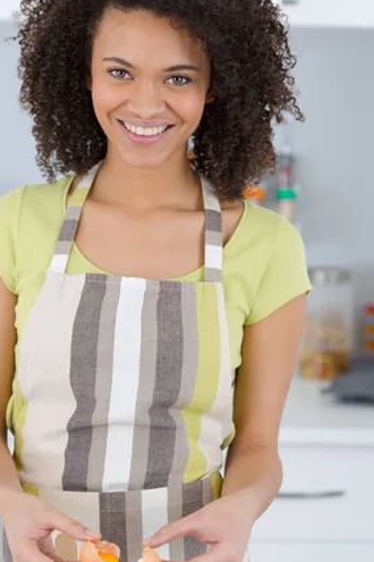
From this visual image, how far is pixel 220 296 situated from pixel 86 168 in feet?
0.90

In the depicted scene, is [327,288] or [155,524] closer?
[155,524]

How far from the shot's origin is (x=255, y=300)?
57.8 inches

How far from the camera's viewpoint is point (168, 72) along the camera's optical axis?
136cm

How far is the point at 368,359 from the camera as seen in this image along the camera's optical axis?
8.95 ft

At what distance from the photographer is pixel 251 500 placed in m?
1.28

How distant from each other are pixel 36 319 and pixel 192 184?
0.29 metres

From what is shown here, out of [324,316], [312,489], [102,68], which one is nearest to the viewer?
[102,68]

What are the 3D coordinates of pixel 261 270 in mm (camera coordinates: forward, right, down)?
(1469, 93, -13)

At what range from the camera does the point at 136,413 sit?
1.41m

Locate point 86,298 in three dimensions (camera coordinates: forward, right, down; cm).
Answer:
(144, -12, 2)

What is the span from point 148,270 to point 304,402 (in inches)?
41.6

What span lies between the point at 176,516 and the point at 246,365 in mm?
211

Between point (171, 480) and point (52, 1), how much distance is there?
24.6 inches

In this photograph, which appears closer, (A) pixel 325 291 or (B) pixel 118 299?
(B) pixel 118 299

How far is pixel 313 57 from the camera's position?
2.75m

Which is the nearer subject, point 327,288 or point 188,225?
point 188,225

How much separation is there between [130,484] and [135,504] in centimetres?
3

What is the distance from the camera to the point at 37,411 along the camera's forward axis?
142 cm

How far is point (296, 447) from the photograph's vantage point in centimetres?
226

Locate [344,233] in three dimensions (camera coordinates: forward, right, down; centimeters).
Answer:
(280, 38, -11)

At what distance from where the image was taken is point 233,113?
4.88 ft

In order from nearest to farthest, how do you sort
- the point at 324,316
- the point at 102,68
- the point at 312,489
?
the point at 102,68 → the point at 312,489 → the point at 324,316
